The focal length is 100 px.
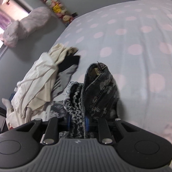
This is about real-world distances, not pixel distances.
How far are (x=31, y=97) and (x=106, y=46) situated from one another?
0.453 meters

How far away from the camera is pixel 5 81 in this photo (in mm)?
1089

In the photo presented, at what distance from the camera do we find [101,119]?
94 millimetres

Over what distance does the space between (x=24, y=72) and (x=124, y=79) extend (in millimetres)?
1447

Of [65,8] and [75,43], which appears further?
[65,8]

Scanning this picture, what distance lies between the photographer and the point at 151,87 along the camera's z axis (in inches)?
10.58

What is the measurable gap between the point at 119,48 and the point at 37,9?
5.656 feet

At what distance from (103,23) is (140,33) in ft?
1.097

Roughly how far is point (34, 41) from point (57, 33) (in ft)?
1.631

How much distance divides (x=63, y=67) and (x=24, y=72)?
1139 mm

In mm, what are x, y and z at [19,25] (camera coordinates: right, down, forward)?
(-855, -817, 929)

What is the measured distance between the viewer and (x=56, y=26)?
1.600 meters

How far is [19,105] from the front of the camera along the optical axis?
43.5 cm

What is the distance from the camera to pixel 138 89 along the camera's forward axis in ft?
0.962

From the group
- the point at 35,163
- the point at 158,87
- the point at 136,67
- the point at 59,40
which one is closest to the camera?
the point at 35,163

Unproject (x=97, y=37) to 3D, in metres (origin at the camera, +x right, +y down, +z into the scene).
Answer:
(0.076, -0.295, 0.566)

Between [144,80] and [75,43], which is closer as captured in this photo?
[144,80]

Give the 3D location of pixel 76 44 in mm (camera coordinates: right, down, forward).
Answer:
(-67, -296, 671)

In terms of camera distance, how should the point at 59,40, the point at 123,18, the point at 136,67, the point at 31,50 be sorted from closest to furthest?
the point at 136,67, the point at 123,18, the point at 59,40, the point at 31,50

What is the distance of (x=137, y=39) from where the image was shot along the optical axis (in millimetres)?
392

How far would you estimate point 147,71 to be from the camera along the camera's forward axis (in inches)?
11.82

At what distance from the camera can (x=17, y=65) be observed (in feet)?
3.959

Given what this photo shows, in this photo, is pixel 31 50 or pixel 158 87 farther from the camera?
pixel 31 50
